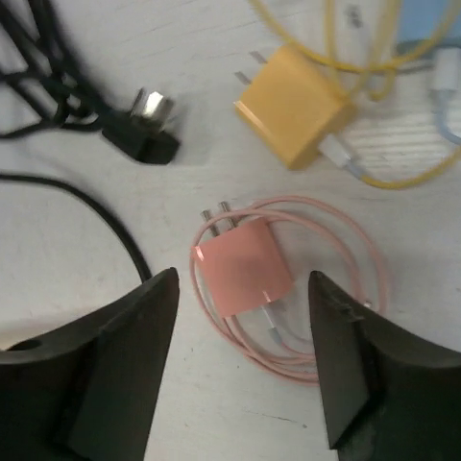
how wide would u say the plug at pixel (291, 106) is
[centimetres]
4.3 cm.
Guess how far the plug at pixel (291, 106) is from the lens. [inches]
6.7 in.
